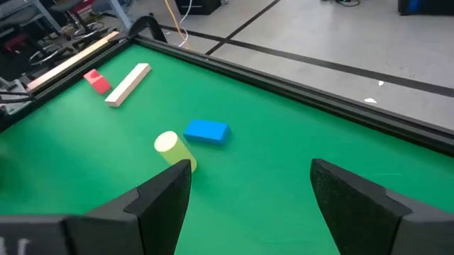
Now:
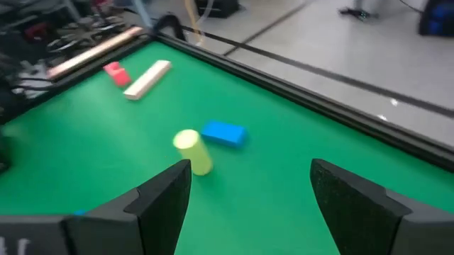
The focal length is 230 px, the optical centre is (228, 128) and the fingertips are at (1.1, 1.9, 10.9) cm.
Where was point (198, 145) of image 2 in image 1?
[179, 146]
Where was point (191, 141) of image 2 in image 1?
[171, 143]
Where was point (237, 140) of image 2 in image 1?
[221, 138]
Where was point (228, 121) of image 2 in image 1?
[211, 119]
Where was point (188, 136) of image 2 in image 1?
[168, 138]
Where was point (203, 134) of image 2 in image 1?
[187, 135]
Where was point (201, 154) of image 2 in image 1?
[183, 155]
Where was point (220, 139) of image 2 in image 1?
[204, 138]
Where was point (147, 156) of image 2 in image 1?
[128, 160]
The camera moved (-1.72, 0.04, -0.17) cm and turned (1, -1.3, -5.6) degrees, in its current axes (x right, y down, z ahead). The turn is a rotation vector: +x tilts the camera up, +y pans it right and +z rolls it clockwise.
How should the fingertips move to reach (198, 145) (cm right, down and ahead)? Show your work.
Same point in image 1: (179, 146)
Lens distortion: small
Without the rotation = (179, 146) rotated by (-1, 1.3, 5.6) degrees = (183, 145)
Parallax in x = 183 - 198 = -15 px
Pixels from centre = 183 - 228 = -45 px
Depth = (focal length × move right - pixels from centre × move ahead) / parallax = (230 × (-1.72) - (-45) × (-0.17)) / (-15) = (-395.6 - 7.65) / (-15) = -403.25 / (-15) = 26.9 cm
Right of the camera = (x - centre x) × depth / focal length = (198 - 228) × 26.9 / 230 = -3.5 cm
Down from the camera = (y - centre y) × depth / focal length = (145 - 128) × 26.9 / 230 = 2.0 cm
From the fingertips = (right, down, depth) - fingertips = (-3.5, 2.0, 26.9) - (1.1, 1.9, 10.9) = (-4.6, 0.1, 16.0) cm
Between the fingers? no
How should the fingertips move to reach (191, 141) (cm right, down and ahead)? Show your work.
Same point in image 1: (171, 143)
Lens distortion: small
Without the rotation = (171, 143) rotated by (-1, 1.3, 5.6) degrees = (175, 142)
Parallax in x = 175 - 191 = -16 px
Pixels from centre = 175 - 228 = -53 px
Depth = (focal length × move right - pixels from centre × move ahead) / parallax = (230 × (-1.72) - (-53) × (-0.17)) / (-16) = (-395.6 - 9.01) / (-16) = -404.61 / (-16) = 25.3 cm
Right of the camera = (x - centre x) × depth / focal length = (191 - 228) × 25.3 / 230 = -4.1 cm
Down from the camera = (y - centre y) × depth / focal length = (141 - 128) × 25.3 / 230 = 1.4 cm
From the fingertips = (right, down, depth) - fingertips = (-4.1, 1.4, 25.3) - (1.1, 1.9, 10.9) = (-5.2, -0.5, 14.4) cm
Between the fingers? no
